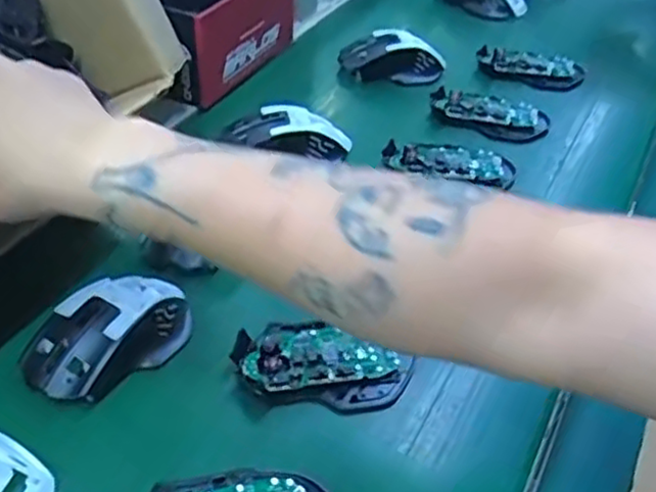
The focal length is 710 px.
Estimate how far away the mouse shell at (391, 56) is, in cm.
74.7
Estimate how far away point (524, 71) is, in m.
0.775
